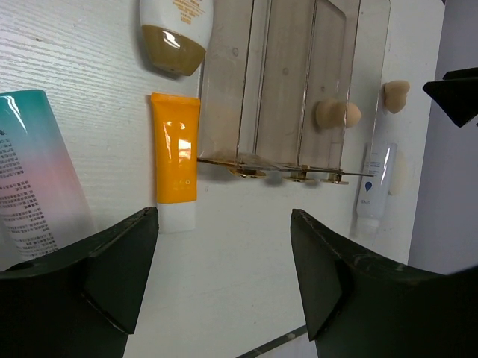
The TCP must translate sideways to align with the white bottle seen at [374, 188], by twenty-three centimetres right.
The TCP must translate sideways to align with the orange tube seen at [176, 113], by four centimetres left.
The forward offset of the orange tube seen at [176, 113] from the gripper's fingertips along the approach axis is twelve centimetres.
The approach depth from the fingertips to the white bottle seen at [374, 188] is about twenty-one centimetres.
